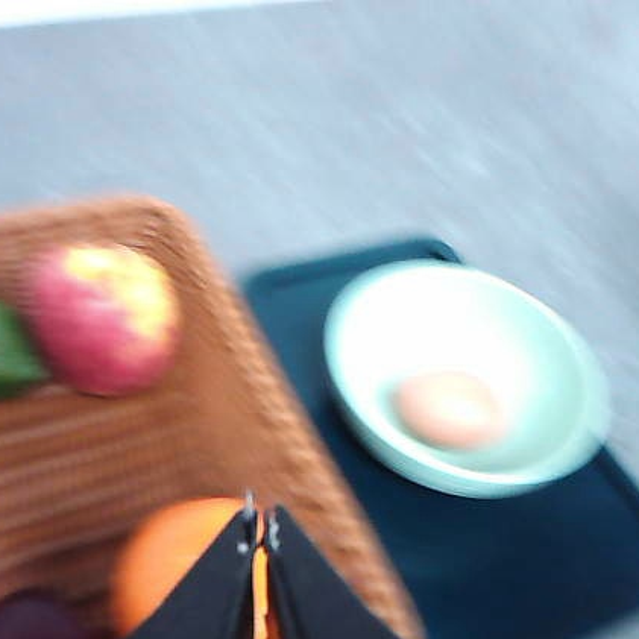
<question>If objects in the photo were listed from top to bottom, which of the orange at x=172, y=539 or the red apple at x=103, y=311 would come earlier?</question>
<answer>The red apple.</answer>
<question>Which half of the picture would contain the orange at x=172, y=539, left or right, after a flip that keeps the top and bottom edges where they are?</question>
<answer>Right.</answer>
